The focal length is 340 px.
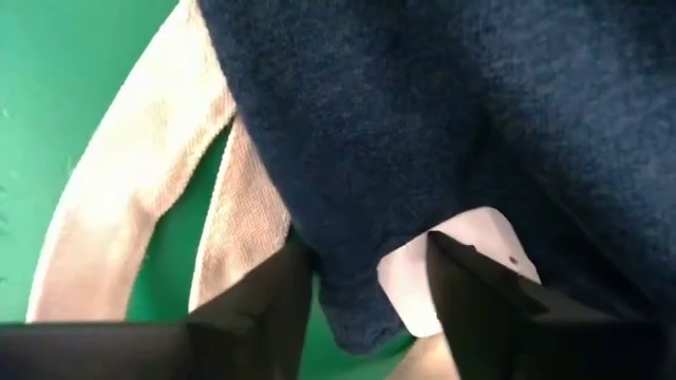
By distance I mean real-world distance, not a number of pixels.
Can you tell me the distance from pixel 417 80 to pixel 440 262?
0.158ft

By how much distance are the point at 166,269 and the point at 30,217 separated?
0.127 ft

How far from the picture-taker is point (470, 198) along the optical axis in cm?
10.3

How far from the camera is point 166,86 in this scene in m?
0.083

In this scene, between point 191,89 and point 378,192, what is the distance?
2.18 inches

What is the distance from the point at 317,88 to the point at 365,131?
0.017 m

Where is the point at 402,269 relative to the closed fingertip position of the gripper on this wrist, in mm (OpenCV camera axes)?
(11, 7, 1)

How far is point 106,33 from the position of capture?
0.084 m

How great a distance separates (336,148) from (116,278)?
0.229 ft

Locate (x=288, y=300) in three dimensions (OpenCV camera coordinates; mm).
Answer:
(-10, 23, 71)

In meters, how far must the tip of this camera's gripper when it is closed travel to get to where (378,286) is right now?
0.013

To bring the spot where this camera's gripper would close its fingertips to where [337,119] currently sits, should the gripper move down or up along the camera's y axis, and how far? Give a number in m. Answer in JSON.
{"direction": "up", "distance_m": 0.037}

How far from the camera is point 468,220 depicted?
0.106 meters

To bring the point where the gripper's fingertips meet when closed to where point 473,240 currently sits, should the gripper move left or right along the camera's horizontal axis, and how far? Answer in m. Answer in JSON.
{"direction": "right", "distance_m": 0.032}

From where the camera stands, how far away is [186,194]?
9.9 centimetres

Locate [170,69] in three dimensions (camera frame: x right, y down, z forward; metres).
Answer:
(-0.040, -0.029, 0.082)

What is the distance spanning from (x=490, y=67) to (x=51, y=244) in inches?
4.48

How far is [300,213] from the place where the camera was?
9.4cm

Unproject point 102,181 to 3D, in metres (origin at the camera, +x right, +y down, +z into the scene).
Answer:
(-0.058, -0.002, 0.085)

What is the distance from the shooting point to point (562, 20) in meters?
0.079

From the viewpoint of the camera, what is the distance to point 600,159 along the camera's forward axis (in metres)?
0.084

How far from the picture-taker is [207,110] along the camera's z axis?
0.087 meters
